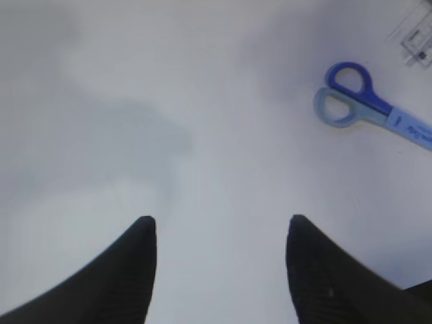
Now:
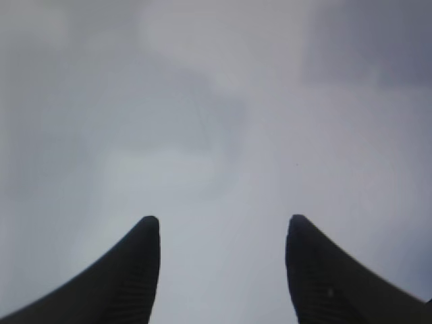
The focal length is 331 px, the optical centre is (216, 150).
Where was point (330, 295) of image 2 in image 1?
on the gripper
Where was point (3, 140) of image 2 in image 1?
out of view
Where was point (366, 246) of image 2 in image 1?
[279, 275]
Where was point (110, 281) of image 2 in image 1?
on the gripper
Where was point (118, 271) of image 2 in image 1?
on the gripper
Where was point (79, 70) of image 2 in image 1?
out of view
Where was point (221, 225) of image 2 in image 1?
hidden
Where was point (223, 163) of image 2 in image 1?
[134, 214]
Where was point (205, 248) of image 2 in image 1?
hidden
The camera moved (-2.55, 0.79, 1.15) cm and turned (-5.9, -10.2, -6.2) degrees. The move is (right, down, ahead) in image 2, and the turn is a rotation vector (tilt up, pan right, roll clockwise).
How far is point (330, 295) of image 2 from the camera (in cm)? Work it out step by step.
Same point in image 1: it moves with the camera, so can't triangulate
Depth by eye ≈ 7.8 cm
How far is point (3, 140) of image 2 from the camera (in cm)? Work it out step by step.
Same point in image 1: out of view, so can't triangulate
Depth by eye ≈ 27.9 cm
